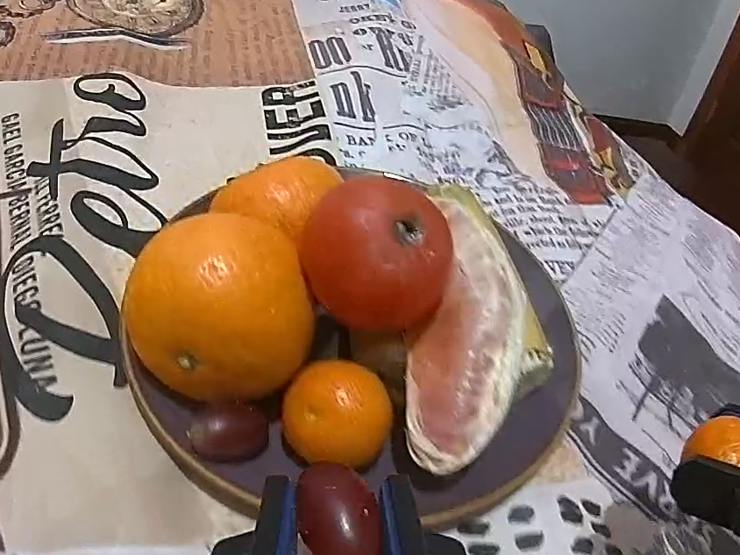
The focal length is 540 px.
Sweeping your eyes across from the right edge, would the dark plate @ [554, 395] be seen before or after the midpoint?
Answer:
before
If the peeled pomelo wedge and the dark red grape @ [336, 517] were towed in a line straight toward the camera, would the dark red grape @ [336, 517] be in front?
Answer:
yes
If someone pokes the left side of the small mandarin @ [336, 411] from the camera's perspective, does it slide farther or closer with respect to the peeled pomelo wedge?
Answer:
closer
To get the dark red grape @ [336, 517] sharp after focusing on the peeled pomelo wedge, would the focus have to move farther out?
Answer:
no
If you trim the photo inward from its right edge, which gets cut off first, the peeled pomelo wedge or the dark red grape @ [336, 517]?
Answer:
the peeled pomelo wedge
